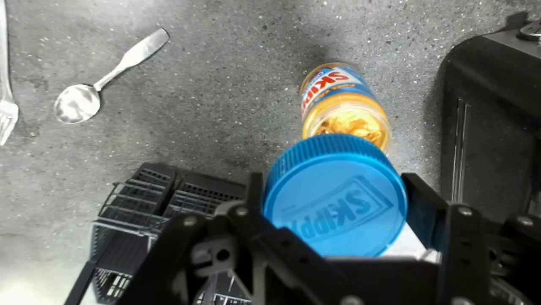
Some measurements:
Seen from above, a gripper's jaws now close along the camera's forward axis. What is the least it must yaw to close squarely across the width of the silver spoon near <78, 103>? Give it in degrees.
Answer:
40°.
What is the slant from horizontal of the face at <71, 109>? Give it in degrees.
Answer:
16°.
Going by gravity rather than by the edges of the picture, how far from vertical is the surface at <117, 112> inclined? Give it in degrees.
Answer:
90°.
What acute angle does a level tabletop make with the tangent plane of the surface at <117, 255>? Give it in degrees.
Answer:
70°.
